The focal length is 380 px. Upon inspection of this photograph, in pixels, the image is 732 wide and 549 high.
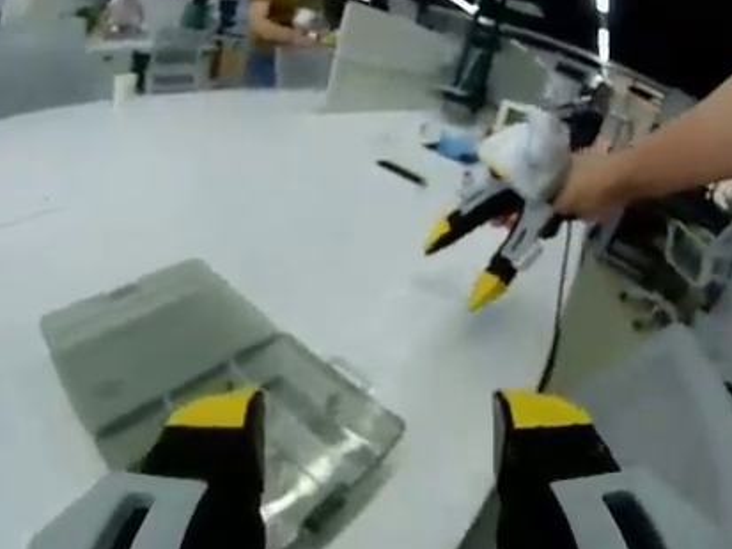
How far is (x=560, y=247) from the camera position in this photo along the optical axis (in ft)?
2.21

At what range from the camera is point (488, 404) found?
1.054 ft

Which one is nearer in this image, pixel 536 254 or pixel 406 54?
pixel 536 254

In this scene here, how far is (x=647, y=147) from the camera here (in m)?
0.27

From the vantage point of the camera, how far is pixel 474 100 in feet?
6.57

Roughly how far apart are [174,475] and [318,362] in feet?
0.66

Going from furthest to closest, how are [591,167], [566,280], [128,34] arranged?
[128,34] → [566,280] → [591,167]

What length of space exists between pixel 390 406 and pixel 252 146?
615 millimetres

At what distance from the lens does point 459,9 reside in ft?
14.04

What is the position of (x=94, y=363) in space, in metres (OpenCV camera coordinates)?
(-0.197, 0.071, 0.218)

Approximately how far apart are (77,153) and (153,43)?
2.40m

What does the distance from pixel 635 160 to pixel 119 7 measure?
12.083 ft

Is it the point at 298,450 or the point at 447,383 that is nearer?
the point at 298,450

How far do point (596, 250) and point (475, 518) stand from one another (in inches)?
127.09

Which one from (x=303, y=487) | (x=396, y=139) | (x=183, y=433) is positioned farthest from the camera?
(x=396, y=139)

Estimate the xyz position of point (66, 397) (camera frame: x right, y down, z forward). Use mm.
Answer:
(-227, 102, 209)

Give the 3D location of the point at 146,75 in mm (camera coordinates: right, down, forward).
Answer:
(-1674, -1446, 2188)

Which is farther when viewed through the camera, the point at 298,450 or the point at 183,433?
the point at 298,450

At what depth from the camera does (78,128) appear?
0.61 meters

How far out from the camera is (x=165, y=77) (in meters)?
2.29

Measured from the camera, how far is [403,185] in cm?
72.4

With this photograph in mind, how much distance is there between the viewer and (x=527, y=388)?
0.35 meters

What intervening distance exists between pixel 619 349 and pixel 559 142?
2.15 meters
